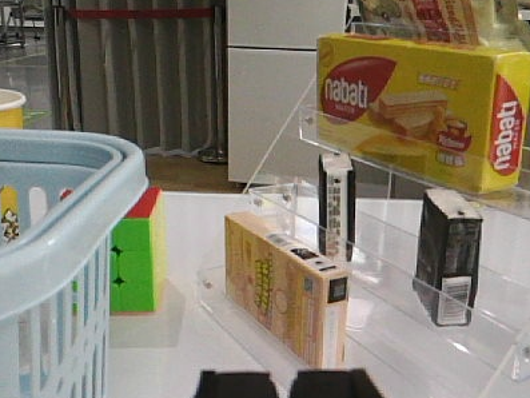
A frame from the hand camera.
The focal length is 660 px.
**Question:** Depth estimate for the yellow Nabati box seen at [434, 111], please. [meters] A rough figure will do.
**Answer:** 0.47

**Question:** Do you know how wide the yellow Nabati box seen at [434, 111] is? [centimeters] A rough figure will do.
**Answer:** 9

